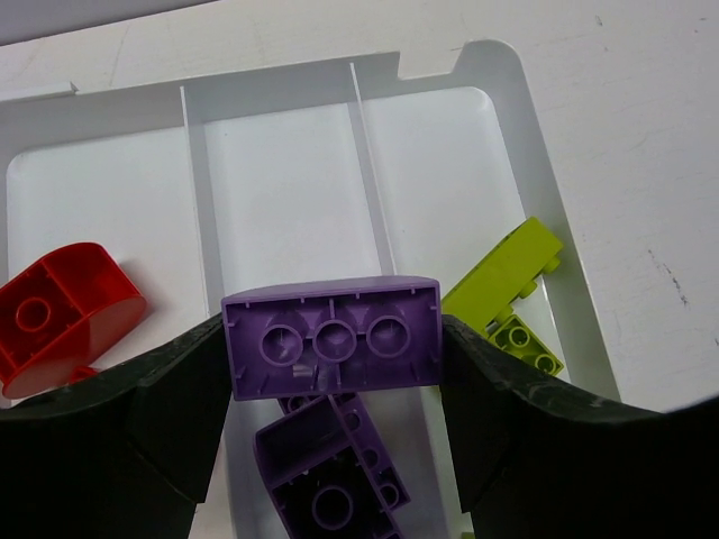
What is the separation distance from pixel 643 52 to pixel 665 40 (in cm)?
1.6

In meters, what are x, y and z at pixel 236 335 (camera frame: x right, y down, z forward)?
(-0.034, 0.018, 0.129)

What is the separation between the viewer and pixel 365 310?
0.428ft

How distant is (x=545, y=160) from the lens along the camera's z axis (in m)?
0.20

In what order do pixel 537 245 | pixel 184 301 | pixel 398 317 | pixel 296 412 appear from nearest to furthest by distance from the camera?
pixel 398 317 → pixel 296 412 → pixel 537 245 → pixel 184 301

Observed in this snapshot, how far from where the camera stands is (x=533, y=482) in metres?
0.07

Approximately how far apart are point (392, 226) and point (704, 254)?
165 mm

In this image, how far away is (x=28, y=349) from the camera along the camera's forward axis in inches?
6.55

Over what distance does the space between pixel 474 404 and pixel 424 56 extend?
0.21 metres

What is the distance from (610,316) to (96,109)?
0.27 metres

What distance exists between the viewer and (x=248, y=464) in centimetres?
19.6

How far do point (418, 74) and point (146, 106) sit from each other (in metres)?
0.14

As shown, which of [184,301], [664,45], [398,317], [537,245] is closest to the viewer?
[398,317]

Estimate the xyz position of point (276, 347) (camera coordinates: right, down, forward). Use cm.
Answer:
(-2.2, 2.2, 12.9)

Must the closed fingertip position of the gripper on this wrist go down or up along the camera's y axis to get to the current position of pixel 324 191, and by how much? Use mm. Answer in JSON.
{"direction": "up", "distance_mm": 59}

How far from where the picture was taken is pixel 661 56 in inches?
9.96

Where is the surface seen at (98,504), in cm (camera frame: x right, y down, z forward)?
(-4.1, 3.8, 7.1)

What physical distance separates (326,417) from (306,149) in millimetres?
136

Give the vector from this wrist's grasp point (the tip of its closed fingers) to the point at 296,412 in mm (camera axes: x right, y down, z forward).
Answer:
(-15, 34, 12)

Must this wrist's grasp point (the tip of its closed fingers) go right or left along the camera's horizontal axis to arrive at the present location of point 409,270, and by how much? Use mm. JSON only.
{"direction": "right", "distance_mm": 34}

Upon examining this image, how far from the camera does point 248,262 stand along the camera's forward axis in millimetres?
217

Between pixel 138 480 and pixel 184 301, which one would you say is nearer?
pixel 138 480

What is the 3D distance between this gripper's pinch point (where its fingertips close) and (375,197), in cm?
9.0

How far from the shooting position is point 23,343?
0.17 meters

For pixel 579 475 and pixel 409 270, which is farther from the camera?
pixel 409 270

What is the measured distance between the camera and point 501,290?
7.36 inches

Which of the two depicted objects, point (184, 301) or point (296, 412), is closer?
point (296, 412)
